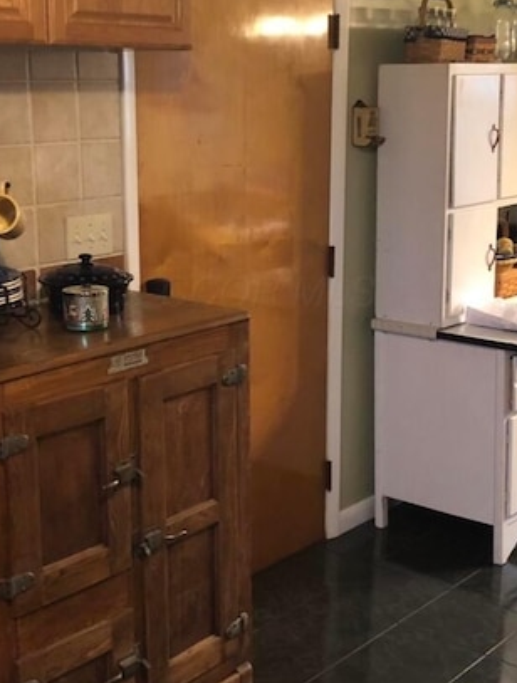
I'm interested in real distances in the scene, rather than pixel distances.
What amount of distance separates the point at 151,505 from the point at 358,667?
3.23 feet

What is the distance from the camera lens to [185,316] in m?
2.62

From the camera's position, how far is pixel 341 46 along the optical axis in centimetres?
369

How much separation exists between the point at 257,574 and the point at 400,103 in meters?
1.64

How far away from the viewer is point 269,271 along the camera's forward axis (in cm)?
362

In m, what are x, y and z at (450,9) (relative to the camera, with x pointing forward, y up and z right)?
(3.81, 1.14, 0.66)

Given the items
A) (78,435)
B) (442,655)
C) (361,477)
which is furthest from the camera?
(361,477)

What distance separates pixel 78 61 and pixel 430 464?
1891mm

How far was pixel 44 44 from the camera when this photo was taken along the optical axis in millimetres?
2375

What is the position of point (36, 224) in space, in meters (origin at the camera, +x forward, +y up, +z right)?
(2.83, 0.30, -0.56)

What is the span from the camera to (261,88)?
11.3ft

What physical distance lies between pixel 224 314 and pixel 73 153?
24.9 inches

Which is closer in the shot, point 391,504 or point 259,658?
point 259,658

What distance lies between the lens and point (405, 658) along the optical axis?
10.6 ft

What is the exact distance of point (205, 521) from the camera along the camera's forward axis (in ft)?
8.84

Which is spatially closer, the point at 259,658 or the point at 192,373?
the point at 192,373

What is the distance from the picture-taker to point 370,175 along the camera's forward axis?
12.8 feet

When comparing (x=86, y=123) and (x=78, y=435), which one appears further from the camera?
(x=86, y=123)

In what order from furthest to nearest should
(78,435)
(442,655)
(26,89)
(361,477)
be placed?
1. (361,477)
2. (442,655)
3. (26,89)
4. (78,435)

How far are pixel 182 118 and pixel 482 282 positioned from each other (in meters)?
1.33

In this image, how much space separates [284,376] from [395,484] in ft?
2.11

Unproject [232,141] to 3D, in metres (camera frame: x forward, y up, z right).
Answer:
(3.39, 0.60, -0.08)

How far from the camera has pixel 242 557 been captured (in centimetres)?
283
